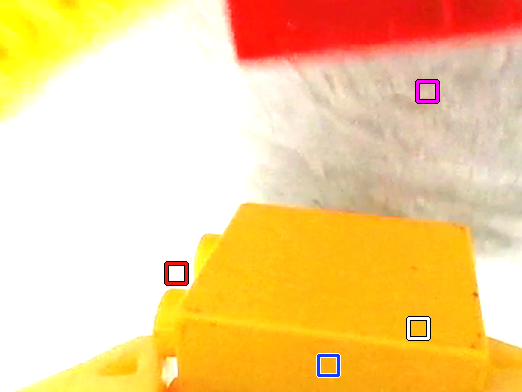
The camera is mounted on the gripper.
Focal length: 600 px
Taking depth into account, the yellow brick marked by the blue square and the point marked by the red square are 0.070 m apart.
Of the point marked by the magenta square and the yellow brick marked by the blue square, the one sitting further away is the point marked by the magenta square.
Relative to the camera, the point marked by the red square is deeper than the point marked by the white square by 0.066 m.
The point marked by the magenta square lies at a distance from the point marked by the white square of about 0.052 m.
